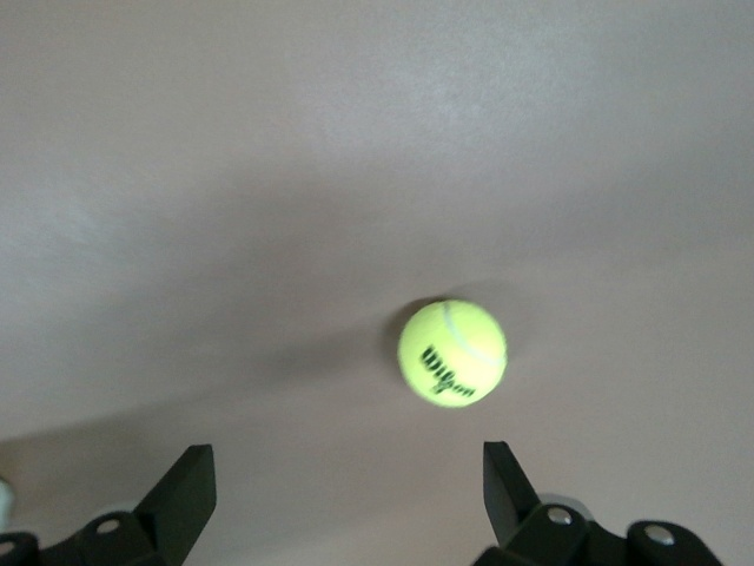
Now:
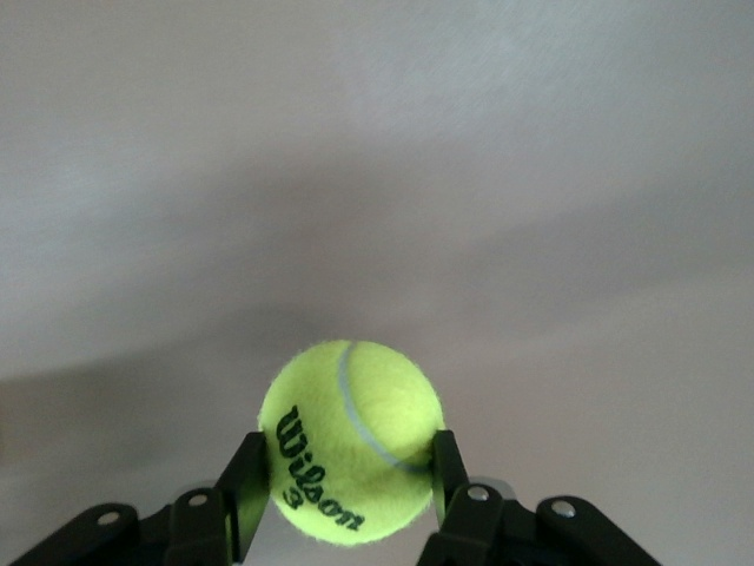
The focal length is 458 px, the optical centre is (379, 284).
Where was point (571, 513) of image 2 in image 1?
on the gripper
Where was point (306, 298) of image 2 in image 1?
[302, 357]
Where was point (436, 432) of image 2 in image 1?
on the gripper
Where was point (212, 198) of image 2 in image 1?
[221, 278]
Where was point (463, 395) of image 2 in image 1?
[437, 431]
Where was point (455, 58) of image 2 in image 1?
[416, 164]
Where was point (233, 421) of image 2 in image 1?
[240, 464]
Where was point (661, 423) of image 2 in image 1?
[603, 445]
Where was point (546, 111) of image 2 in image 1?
[490, 202]
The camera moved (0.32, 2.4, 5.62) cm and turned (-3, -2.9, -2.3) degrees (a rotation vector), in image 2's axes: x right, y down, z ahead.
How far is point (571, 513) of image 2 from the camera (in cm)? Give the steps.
Same point in image 1: it moves with the camera, so can't triangulate
Depth by eye ≈ 10.2 cm
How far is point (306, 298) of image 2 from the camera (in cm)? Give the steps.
Same point in image 1: (302, 357)
Lens distortion: small
Corrected for the turn = (302, 357) rotated by (3, 2.9, 2.3) degrees = (324, 330)
Parallax in y = 330 - 298 = 32 px
Pixels from centre = 330 - 284 = 46 px
Depth = (focal length × move down - pixels from centre × move ahead) / parallax = (458 × 2.4 - 46 × 5.62) / 32 = (1099.2 - 258.52) / 32 = 840.68 / 32 = 26.3 cm
